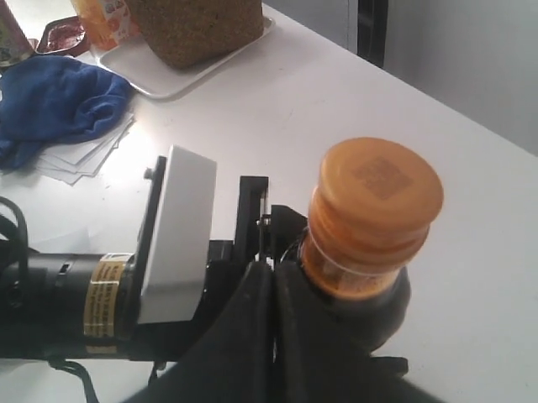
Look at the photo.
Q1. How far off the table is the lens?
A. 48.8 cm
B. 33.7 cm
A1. B

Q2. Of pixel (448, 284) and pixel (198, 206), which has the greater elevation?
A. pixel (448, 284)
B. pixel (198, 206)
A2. B

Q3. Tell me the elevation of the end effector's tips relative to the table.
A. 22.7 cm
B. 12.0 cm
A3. A

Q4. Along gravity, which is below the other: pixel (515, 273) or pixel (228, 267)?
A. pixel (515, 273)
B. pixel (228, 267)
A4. A

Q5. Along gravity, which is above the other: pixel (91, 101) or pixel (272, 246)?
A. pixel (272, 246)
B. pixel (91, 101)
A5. A

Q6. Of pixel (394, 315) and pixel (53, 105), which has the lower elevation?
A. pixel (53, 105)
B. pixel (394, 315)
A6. A

